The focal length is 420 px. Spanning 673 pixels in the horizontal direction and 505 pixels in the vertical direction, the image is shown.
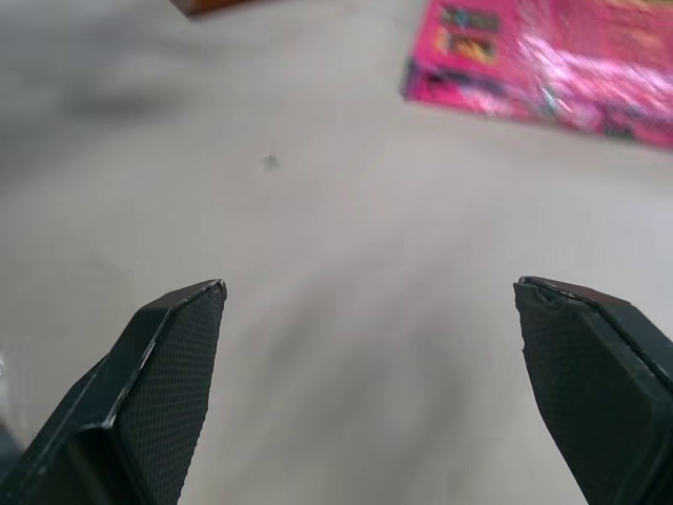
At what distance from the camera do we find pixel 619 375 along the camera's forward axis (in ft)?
0.205

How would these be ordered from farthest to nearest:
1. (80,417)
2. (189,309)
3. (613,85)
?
(613,85) → (189,309) → (80,417)

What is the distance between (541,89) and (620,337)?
24.7 centimetres

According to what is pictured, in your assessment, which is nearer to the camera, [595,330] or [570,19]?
[595,330]

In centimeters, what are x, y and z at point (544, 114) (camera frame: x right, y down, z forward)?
(14.2, -9.3, 27.4)

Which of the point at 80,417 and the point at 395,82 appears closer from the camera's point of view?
the point at 80,417

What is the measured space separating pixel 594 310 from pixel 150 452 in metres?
0.079

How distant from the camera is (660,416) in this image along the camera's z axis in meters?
0.056

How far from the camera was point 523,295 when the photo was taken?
96 mm

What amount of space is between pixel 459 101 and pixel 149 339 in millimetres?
273

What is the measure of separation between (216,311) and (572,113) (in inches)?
10.82

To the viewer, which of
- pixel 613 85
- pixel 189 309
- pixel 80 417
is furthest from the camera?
pixel 613 85

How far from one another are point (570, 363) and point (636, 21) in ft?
1.152

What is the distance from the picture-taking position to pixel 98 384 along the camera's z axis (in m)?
0.061

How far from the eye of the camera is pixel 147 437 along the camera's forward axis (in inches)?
2.44

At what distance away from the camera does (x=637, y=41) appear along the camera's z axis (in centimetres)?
28.9

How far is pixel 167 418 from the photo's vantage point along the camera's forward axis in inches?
2.65

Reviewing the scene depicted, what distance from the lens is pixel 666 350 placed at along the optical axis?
6.3cm

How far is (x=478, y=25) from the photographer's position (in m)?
0.298

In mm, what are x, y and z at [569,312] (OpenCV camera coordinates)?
(44, 11, 76)

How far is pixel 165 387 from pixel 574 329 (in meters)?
0.072

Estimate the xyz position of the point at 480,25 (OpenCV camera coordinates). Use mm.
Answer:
(108, -166, 298)
